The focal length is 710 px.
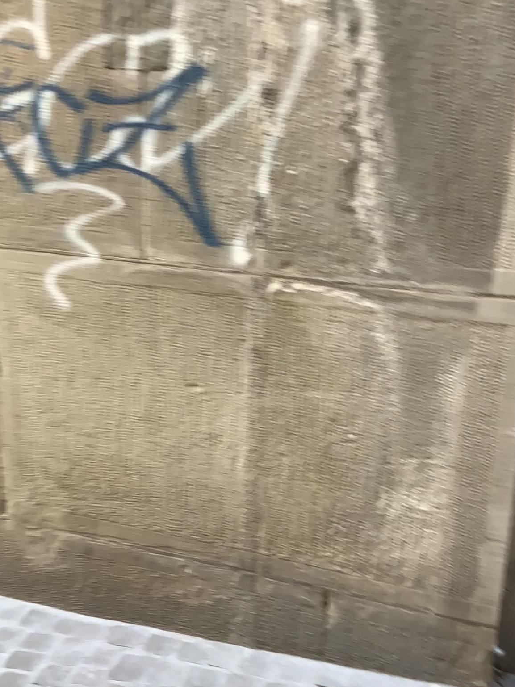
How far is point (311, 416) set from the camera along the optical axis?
193 centimetres

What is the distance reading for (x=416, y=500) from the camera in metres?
1.90

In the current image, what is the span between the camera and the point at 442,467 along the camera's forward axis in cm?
185

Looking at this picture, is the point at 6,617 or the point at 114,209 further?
the point at 6,617

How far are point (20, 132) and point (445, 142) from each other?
1154 mm

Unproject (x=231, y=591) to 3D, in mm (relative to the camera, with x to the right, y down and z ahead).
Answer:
(-79, 754, 2166)

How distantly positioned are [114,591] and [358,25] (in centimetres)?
181

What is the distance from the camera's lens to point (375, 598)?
6.59 ft

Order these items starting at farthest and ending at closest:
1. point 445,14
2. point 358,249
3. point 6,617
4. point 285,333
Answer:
point 6,617 > point 285,333 > point 358,249 > point 445,14

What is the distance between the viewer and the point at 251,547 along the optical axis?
2106 millimetres

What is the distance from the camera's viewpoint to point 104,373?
2112 mm

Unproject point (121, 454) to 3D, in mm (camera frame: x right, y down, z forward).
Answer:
(-413, 335, 2169)

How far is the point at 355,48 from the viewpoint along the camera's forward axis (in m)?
1.66

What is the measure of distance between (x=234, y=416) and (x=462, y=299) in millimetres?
705

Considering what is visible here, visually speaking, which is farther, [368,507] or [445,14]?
[368,507]

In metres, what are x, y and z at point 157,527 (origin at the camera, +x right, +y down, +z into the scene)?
(-0.31, 0.57, 2.20)

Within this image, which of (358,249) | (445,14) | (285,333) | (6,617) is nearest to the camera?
(445,14)

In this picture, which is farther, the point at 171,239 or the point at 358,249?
the point at 171,239

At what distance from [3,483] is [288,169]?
140cm

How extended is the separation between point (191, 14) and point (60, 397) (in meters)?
1.14

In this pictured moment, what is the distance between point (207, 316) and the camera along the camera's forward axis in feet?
6.42

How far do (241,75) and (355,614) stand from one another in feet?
4.94

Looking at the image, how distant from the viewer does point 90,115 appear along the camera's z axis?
1.92 m
